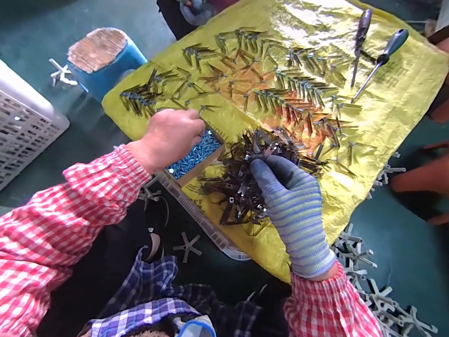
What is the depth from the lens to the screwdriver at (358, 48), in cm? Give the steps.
Opposite edges: (370, 9), (350, 86)
True size parallel to the image plane ≈ 20.8 cm
Size in the image = √((370 - 350)² + (86 - 9)²) = 80 px
Focal length ≈ 190 px
Distance = focal length · true size / size in the image = 190 · 20.8 / 80 = 49.4 cm
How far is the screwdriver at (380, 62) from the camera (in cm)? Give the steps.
Opposite edges: (408, 34), (351, 101)
True size parallel to the image plane ≈ 22.1 cm
Size in the image = √((408 - 351)² + (101 - 34)²) = 88 px
Distance = focal length · true size / size in the image = 190 · 22.1 / 88 = 47.7 cm
